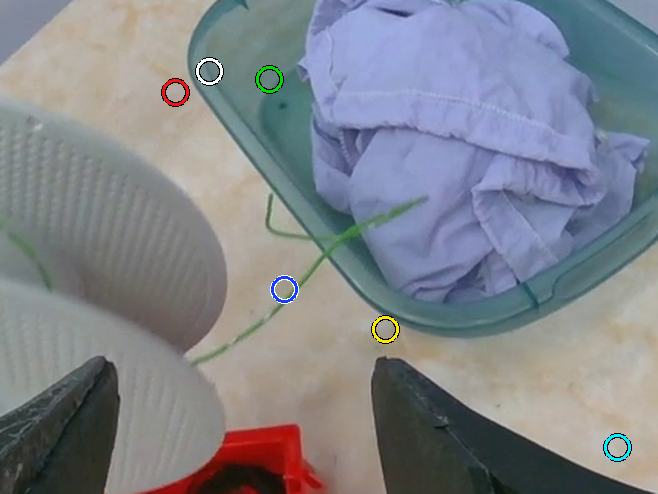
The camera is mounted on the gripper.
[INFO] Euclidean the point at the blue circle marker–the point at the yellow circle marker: 8.5cm
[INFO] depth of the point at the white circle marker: 52.6cm
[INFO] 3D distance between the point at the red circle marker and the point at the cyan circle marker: 47.6cm
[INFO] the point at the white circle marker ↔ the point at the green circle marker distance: 9.3cm
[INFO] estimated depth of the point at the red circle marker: 63.5cm
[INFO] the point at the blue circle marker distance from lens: 50.8cm
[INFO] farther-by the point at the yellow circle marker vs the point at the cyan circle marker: 6.6cm
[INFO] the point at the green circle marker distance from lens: 60.9cm
